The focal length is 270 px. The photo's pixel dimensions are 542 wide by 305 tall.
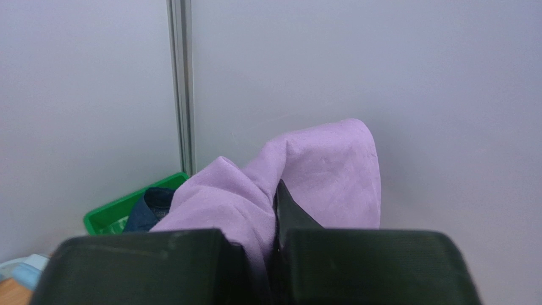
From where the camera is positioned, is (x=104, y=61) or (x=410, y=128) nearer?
(x=410, y=128)

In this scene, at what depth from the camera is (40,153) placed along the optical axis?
1.560ft

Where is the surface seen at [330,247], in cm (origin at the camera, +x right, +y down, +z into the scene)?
(0.8, 1.2, 3.3)

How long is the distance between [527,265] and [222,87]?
0.455m

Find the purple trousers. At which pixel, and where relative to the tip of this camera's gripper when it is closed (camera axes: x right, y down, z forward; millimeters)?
[318, 168], offset (30, -7, 11)

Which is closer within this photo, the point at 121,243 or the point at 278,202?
the point at 121,243

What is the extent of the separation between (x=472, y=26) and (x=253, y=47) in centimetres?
26.1

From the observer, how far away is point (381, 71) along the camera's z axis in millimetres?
262

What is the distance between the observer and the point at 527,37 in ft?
0.600

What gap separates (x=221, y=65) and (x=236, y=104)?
72 mm

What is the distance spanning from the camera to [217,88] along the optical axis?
0.509 m

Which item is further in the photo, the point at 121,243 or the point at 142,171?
the point at 142,171

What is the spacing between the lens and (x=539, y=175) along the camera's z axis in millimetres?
206

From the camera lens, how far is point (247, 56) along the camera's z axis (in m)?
0.406

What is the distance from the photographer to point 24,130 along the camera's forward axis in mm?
438

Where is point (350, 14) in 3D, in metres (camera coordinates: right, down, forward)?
(0.081, -0.133, 0.263)

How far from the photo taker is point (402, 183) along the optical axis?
0.291 meters

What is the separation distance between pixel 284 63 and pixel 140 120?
1.210ft
